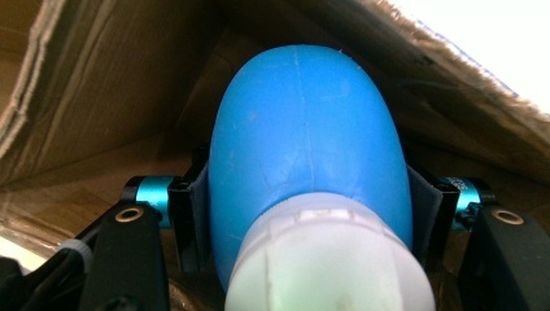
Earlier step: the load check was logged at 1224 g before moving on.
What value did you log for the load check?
The load check was logged at 1224 g.
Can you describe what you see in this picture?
A blue bottle with a whitish cap sits between two black gripper fingers with teal parts, with the brown cardboard walls of a box around it.
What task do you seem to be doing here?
Moving a bottle into or out of a cardboard box
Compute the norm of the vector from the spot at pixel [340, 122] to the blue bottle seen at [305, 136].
About 1.2 centimeters
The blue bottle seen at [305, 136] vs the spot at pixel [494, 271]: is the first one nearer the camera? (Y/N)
N
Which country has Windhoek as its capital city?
Namibia
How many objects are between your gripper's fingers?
There is one object between the fingers.
